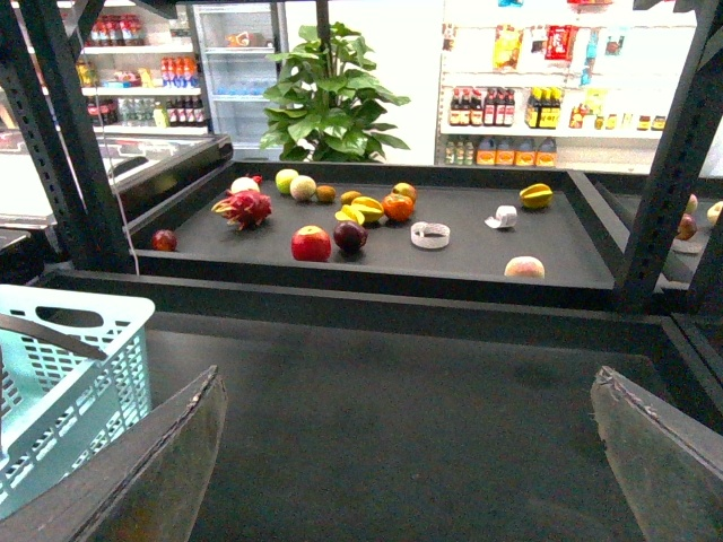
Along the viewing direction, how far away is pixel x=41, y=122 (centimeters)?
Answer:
about 78.3 cm
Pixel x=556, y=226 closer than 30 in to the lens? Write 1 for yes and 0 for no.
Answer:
0
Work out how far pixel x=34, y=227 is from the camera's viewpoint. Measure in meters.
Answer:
about 0.910 m
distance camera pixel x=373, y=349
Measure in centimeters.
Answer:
about 78.5 cm
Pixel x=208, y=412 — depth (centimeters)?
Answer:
about 8.9 cm
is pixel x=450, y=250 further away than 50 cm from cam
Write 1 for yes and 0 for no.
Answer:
1
